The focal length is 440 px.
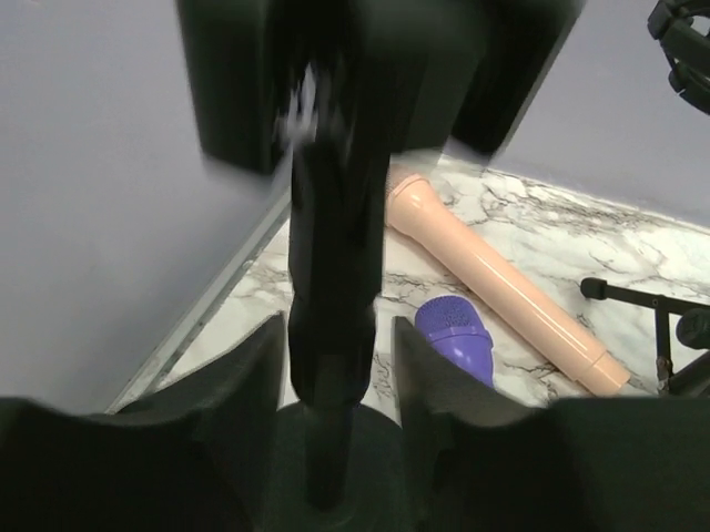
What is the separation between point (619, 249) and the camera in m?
0.379

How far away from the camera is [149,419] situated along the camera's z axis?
0.063m

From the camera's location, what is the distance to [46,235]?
0.204 m

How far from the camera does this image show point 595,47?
0.346 metres

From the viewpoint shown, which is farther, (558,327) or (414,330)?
(558,327)

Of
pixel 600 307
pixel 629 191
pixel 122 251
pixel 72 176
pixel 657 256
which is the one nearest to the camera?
pixel 72 176

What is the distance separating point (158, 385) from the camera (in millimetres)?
270

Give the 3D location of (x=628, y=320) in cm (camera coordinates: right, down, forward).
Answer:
(20.6, 3.8, 32.9)

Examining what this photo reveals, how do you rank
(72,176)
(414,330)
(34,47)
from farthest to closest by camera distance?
1. (72,176)
2. (34,47)
3. (414,330)

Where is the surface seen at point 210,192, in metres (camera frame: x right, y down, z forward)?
(-0.110, -0.059, 0.323)

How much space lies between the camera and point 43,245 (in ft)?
0.673

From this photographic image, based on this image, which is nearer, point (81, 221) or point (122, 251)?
point (81, 221)

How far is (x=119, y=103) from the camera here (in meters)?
0.222

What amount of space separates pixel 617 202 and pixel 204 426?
0.461 meters

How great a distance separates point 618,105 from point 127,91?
0.379 meters

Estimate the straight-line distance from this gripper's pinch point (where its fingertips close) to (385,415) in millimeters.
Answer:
130

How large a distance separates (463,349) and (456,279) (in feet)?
0.322

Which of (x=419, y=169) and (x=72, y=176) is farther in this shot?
(x=419, y=169)

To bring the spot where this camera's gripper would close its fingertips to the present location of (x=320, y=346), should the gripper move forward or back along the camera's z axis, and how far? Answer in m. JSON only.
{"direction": "back", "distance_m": 0.037}

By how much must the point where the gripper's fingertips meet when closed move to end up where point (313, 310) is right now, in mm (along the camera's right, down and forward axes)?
(-4, -9, -44)

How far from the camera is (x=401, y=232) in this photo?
35.2 cm

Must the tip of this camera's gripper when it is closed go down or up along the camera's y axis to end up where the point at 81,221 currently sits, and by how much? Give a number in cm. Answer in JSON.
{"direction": "up", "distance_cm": 4.5}

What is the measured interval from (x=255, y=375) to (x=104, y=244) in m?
0.190

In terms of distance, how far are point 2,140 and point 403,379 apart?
7.43 inches

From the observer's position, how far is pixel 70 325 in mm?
234

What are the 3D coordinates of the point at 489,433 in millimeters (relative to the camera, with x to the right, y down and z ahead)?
(13, 16, 44)

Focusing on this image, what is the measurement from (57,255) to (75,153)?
0.168 feet
